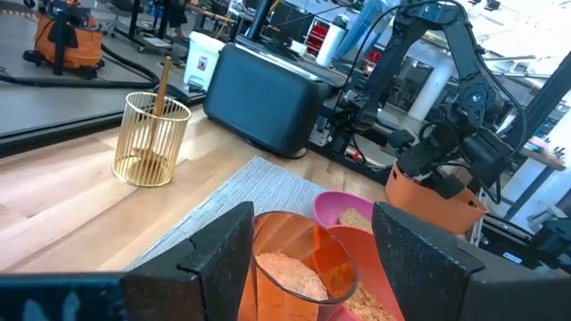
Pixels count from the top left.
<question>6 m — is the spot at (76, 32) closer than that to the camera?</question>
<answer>Yep</answer>
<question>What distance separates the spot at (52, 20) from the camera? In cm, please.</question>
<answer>About 237.0 cm</answer>
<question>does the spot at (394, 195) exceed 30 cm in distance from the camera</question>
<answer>Yep</answer>
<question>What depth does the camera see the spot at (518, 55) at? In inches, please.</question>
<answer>About 163.3 in</answer>
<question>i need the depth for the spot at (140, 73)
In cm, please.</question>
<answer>About 330.8 cm</answer>
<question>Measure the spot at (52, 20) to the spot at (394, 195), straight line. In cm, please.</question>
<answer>About 305.0 cm</answer>
